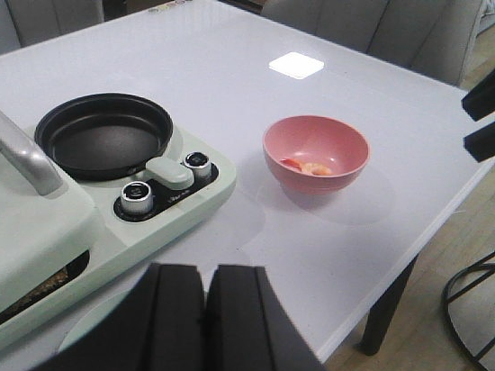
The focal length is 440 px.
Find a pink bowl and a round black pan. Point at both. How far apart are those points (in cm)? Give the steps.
Pink bowl: pixel (303, 139), depth: about 62.0 cm
Round black pan: pixel (102, 137), depth: about 57.7 cm
Gap across the image: about 27.3 cm
Depth gap = 62.0 - 57.7 = 4.3 cm
Distance = sqrt(gap across the image^2 + depth gap^2) = sqrt(27.3^2 + 4.3^2) = 27.6 cm
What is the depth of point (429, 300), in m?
1.411
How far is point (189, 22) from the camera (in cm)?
101.4
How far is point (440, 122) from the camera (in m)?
0.710
